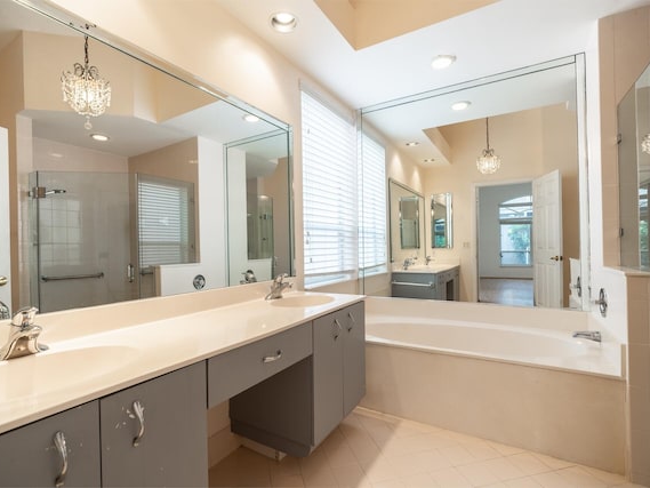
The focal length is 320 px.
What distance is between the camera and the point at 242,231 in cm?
197

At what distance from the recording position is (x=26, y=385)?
2.49 feet

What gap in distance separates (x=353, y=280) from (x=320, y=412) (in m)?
1.66

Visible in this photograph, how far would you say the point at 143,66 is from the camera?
140 cm

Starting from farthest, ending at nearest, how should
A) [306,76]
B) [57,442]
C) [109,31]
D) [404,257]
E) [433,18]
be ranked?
[404,257] → [306,76] → [433,18] → [109,31] → [57,442]

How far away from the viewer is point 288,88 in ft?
7.55

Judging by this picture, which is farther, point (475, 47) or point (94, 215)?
point (475, 47)

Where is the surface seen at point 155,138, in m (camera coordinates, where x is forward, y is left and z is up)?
(1.46, 0.78, 0.49)

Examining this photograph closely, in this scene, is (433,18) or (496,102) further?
(496,102)

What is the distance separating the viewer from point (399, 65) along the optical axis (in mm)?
2408

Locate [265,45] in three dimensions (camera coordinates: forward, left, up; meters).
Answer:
(2.08, 0.39, 1.31)

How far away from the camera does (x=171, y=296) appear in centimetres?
148

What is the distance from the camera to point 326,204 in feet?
9.04

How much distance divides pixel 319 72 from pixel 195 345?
7.37 ft

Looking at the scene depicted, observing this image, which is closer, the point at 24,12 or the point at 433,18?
the point at 24,12

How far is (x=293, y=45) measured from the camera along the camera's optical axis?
2124 millimetres

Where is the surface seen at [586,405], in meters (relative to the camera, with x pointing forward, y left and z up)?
(1.71, -1.40, -0.86)

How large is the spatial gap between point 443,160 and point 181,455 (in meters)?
3.13

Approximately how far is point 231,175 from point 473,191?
2.26m

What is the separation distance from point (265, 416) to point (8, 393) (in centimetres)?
117

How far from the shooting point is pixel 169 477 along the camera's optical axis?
859 millimetres

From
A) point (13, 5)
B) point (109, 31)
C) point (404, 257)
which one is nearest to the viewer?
point (13, 5)

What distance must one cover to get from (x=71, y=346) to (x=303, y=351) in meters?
0.86
